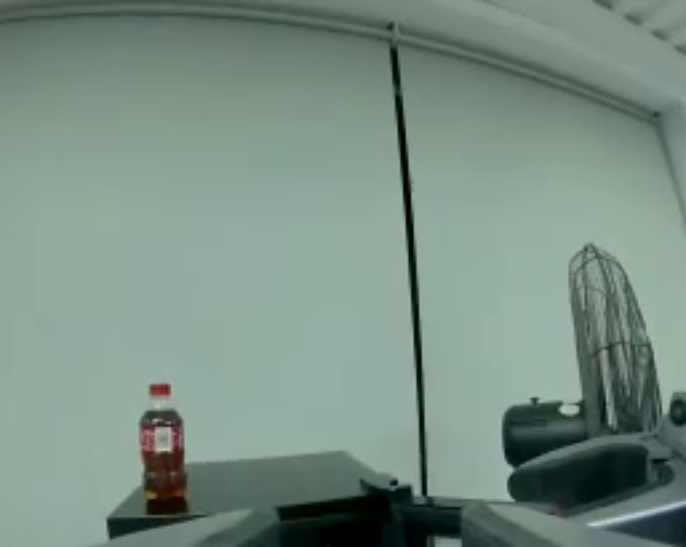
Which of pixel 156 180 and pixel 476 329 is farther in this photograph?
pixel 476 329

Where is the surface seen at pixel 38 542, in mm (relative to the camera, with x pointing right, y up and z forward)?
(-920, -766, 893)

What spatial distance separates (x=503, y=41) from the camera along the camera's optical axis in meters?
1.685

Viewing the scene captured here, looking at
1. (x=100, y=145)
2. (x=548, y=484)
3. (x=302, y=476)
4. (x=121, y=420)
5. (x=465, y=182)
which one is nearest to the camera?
(x=548, y=484)

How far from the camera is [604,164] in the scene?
1.818 meters

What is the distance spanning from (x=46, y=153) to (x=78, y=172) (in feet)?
0.472

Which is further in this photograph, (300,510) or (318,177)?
(318,177)

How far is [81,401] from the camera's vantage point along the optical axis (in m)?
1.035

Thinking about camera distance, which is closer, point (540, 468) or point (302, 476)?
point (540, 468)

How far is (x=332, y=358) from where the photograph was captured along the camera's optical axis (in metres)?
1.250

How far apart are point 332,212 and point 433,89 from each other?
2.467 feet

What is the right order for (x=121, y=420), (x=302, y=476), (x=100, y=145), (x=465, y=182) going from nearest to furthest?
(x=302, y=476), (x=121, y=420), (x=100, y=145), (x=465, y=182)

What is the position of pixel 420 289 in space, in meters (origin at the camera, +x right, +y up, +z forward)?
(0.270, -0.054, 1.389)

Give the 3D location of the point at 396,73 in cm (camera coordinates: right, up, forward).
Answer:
(20.9, 83.0, 158.0)

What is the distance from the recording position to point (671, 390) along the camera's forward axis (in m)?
1.610

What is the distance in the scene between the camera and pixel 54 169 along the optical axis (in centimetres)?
116.6

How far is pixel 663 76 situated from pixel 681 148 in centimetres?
45.1

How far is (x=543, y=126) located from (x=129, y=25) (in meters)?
1.816

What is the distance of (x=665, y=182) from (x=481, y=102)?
4.383 ft

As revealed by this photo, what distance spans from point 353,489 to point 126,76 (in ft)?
4.910

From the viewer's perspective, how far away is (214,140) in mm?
1323

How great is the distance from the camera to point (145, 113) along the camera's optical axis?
1.283 meters

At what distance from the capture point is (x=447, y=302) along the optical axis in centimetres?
140.2
